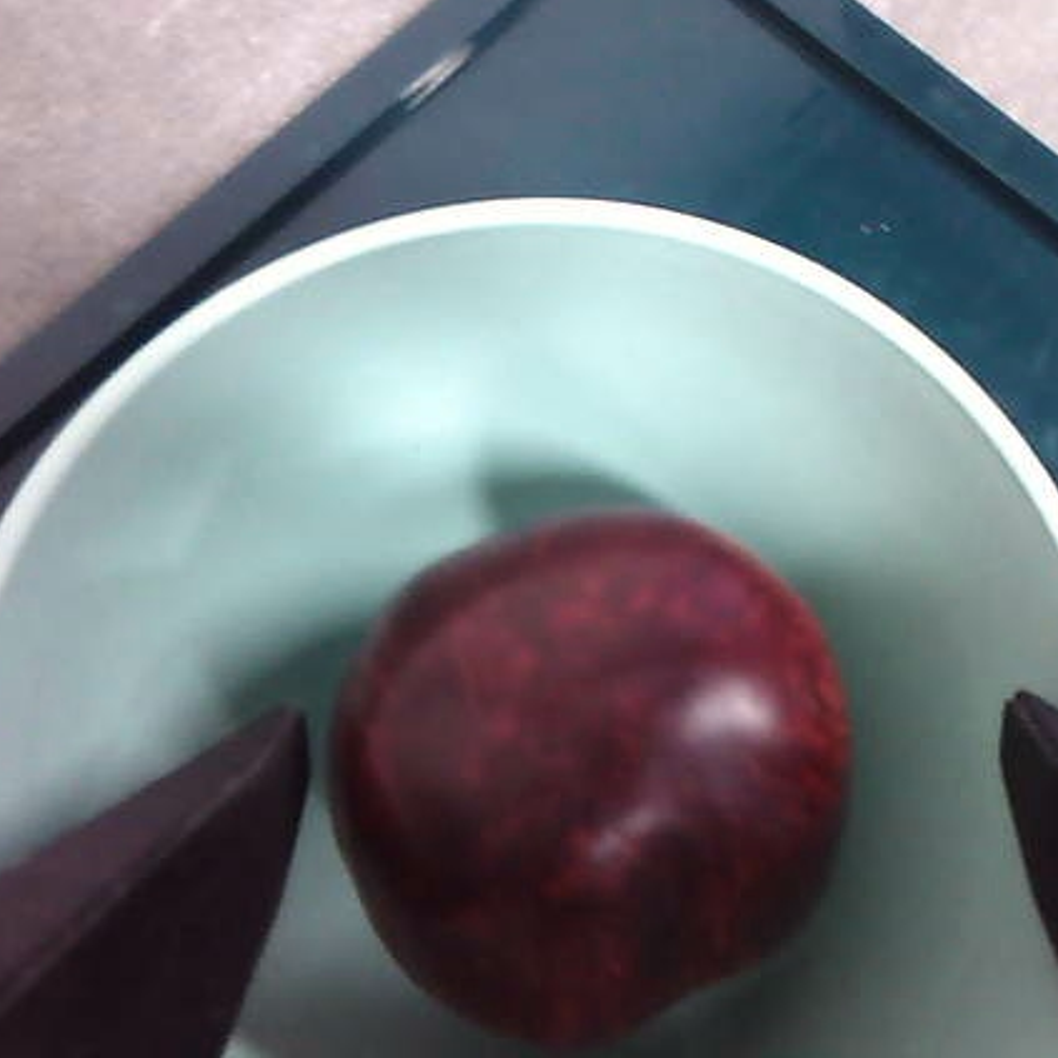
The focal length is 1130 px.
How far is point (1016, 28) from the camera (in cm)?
22.6
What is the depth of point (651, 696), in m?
0.113
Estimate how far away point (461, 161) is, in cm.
20.0
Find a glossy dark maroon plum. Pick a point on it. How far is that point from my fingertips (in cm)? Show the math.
Where the fingertips would meet: pixel (668, 731), depth ≈ 12.3 cm
Glossy dark maroon plum: pixel (591, 804), depth ≈ 10.8 cm
Ahead = object depth - fingertip depth = 10.8 - 12.3 = -1.5 cm
Right of the fingertips ≈ -0.7 cm
Down from the fingertips ≈ 0.3 cm
Total distance = sqrt(ahead^2 + right^2 + down^2) = sqrt((-1.5)^2 + (-0.7)^2 + 0.3^2) = 1.7 cm
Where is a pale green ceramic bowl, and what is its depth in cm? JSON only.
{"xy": [143, 506], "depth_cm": 12.6}
